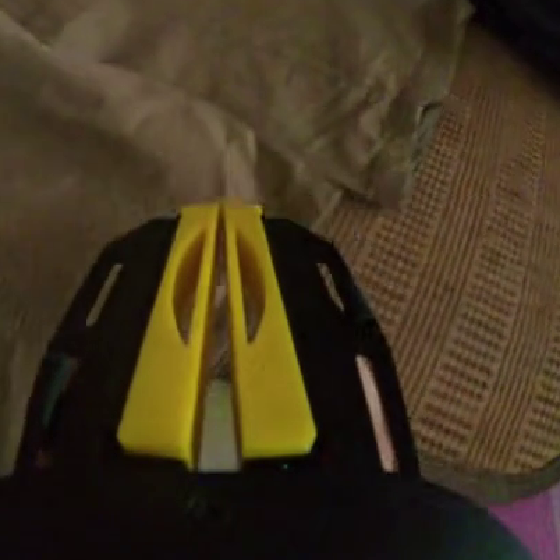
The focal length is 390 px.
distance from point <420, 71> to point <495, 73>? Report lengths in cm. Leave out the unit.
8.4

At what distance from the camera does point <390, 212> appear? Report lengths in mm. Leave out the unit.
247

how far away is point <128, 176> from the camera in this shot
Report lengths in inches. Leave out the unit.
9.0

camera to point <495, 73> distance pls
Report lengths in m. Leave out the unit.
0.296

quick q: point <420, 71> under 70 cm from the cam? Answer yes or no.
yes

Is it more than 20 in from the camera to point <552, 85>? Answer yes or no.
no

